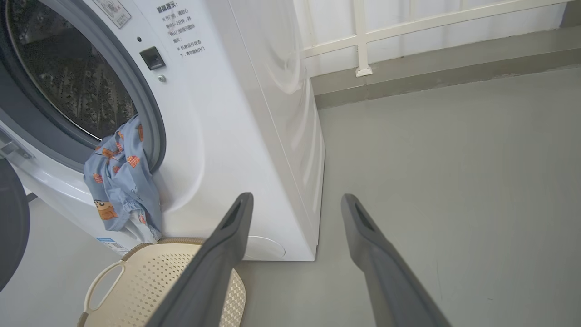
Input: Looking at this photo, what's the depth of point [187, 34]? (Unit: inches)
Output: 7.8 in.
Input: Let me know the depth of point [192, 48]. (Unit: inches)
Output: 8.1 in.
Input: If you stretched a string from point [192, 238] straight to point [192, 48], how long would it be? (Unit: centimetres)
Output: 36.4 cm.
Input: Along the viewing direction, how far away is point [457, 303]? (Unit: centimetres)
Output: 32.6 cm.
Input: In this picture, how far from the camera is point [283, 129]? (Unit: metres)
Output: 0.331 m.
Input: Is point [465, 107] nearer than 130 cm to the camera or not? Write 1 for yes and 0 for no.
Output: 1
